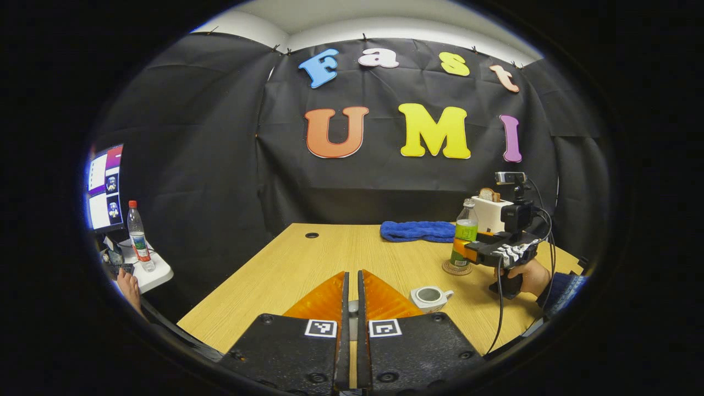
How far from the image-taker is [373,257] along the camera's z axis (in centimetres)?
50.5

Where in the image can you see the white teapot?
[430,297]

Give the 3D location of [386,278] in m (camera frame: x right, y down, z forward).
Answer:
(0.086, 0.214, 0.390)

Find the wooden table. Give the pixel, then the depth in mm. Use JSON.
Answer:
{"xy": [308, 264], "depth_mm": 452}

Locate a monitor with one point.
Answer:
(104, 187)

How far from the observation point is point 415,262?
1.512 ft

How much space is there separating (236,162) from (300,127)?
37.4 cm

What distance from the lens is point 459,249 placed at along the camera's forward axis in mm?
359

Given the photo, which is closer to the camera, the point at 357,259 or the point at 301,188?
the point at 357,259

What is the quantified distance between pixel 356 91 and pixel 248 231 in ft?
3.198

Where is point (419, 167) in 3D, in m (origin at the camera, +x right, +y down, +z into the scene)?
(0.307, -0.174, 0.731)

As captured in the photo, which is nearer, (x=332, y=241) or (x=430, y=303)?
(x=430, y=303)

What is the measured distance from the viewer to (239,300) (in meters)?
0.257

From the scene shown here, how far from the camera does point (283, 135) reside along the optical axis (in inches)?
30.85

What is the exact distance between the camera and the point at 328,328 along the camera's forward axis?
2.40 inches

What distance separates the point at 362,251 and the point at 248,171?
0.677 metres

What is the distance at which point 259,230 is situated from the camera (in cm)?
81.5

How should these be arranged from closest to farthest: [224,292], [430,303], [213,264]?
[430,303]
[224,292]
[213,264]

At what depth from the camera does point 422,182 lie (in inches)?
28.98

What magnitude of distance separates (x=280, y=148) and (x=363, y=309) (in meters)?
0.871
